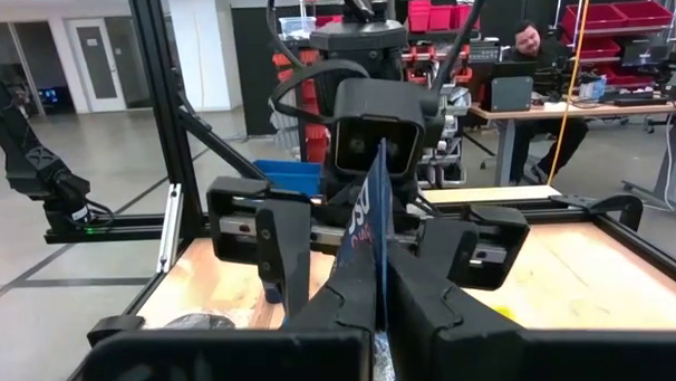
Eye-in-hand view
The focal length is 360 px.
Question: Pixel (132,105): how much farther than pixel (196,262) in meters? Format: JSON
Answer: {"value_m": 4.50}

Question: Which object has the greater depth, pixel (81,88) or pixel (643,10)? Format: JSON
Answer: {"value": "pixel (81,88)"}

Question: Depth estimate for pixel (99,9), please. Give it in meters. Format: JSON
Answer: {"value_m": 4.65}

